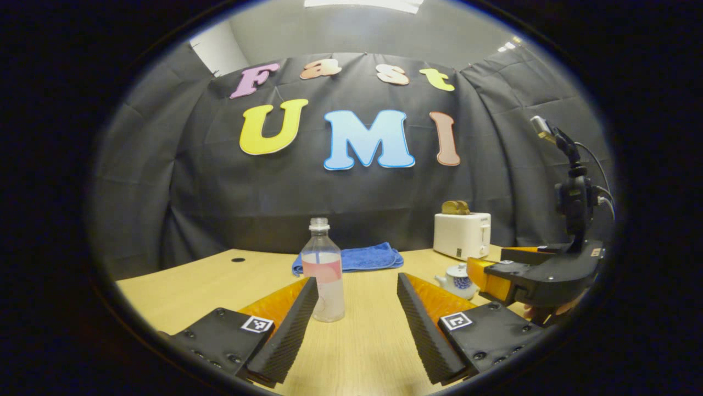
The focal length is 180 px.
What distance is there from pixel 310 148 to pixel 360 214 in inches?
14.15

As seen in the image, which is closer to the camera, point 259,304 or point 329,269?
point 259,304

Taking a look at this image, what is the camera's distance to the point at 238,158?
2.139ft

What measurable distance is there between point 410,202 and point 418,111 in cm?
50.5

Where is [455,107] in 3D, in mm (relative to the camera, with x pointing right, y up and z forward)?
(580, 598, 733)

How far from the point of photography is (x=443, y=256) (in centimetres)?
55.8

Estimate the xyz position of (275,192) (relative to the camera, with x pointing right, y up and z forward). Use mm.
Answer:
(-310, 37, 654)

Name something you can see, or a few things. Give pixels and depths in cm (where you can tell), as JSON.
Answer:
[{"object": "teapot", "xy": [456, 281], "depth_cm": 24.8}, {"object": "clear water bottle", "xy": [327, 270]}]

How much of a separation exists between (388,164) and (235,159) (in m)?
0.678

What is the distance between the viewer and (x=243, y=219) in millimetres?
643

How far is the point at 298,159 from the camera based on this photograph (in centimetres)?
66.5

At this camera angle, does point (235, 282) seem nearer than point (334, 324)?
No

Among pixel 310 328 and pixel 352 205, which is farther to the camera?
pixel 352 205

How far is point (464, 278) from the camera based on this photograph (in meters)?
0.240

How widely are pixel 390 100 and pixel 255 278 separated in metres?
0.978

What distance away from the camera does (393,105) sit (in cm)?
70.6

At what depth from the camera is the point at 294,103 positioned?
2.247ft

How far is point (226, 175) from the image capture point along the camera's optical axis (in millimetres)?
643
